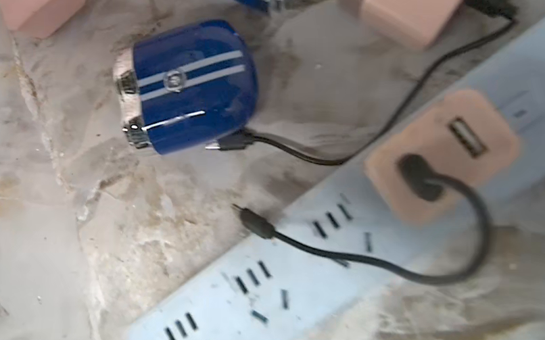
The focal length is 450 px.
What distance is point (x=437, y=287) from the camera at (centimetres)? 22.0 centimetres
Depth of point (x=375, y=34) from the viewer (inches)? 8.8 inches
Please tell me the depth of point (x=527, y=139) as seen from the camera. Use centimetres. 19.0 centimetres
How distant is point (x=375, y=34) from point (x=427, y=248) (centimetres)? 9.4 centimetres
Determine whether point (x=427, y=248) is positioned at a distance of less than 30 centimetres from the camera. Yes
